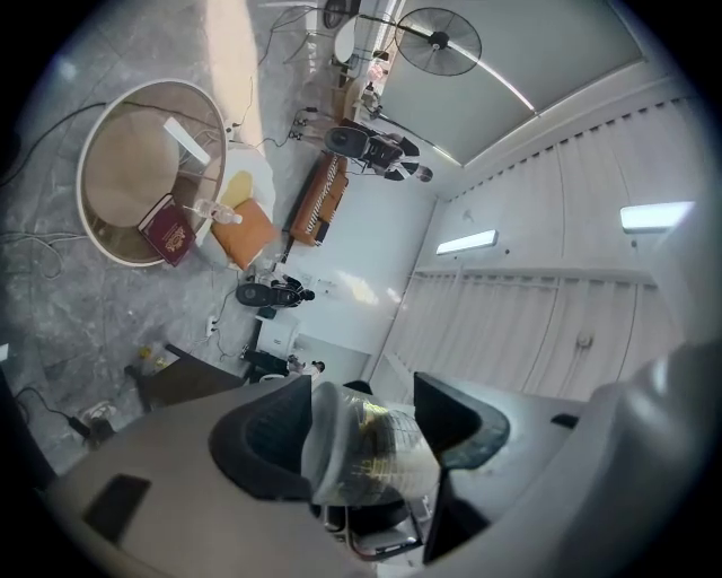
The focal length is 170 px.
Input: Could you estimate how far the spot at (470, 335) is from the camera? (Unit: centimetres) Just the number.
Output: 195.9
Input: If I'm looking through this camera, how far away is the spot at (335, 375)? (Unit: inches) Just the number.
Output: 150.6
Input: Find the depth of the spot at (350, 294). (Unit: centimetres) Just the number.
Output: 362.3
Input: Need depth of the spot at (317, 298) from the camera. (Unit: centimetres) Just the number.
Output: 350.2
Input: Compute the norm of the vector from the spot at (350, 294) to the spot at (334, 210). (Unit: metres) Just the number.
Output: 1.805
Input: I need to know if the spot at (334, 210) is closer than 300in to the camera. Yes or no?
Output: Yes
